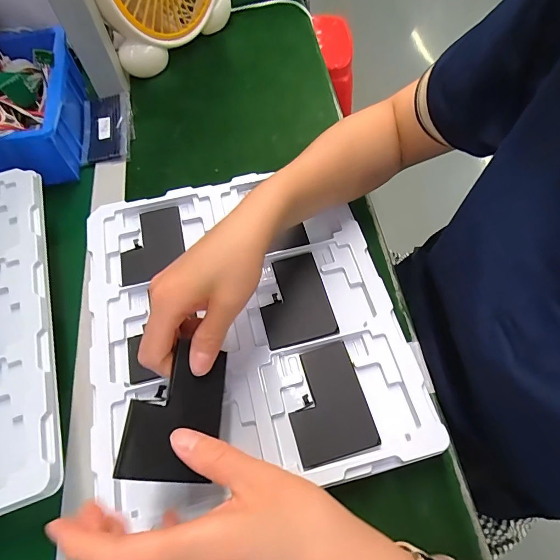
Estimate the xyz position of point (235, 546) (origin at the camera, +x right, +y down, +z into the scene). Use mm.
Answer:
(-21, 125, 173)

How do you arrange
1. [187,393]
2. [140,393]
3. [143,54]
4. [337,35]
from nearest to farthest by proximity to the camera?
[187,393] → [140,393] → [143,54] → [337,35]

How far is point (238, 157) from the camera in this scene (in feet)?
1.711

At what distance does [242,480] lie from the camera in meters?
0.196

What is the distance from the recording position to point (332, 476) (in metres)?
0.285

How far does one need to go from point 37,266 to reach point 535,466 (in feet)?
1.406

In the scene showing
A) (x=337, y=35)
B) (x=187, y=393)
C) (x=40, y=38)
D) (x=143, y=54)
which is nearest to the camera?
(x=187, y=393)

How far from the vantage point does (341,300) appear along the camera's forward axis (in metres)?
0.363

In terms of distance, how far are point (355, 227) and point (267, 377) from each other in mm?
179

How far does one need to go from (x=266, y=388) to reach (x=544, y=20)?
0.322m

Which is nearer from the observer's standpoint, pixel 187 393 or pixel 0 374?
pixel 187 393

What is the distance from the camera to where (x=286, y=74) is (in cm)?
56.6

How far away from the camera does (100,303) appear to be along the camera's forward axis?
357 mm

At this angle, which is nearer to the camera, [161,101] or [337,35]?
[161,101]

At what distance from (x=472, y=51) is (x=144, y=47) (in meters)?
0.449

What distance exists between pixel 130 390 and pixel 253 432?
113 millimetres

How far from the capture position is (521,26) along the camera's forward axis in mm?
242

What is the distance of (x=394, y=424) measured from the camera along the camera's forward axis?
311mm

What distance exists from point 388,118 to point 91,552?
1.323ft

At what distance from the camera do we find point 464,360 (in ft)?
0.985

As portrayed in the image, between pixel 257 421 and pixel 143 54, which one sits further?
pixel 143 54

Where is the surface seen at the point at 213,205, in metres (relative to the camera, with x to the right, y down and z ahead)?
(-0.074, -0.084, 0.417)

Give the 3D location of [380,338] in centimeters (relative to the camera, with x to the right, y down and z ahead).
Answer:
(9.1, 5.3, 33.6)
